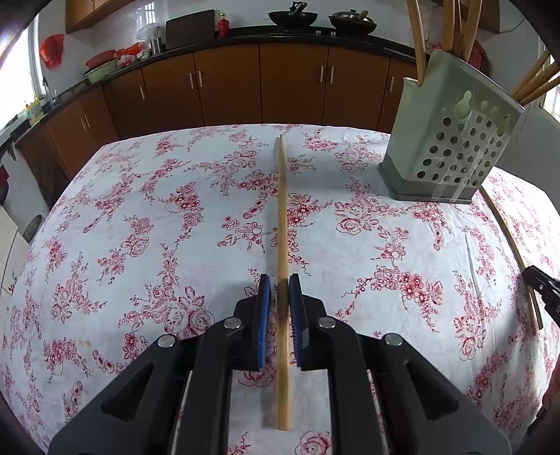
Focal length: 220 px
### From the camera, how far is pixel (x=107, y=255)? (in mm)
142

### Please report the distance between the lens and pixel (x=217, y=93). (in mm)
1098

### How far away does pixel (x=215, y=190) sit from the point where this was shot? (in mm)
189

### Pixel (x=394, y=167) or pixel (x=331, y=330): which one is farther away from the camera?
pixel (x=394, y=167)

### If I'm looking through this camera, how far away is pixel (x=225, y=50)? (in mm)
879

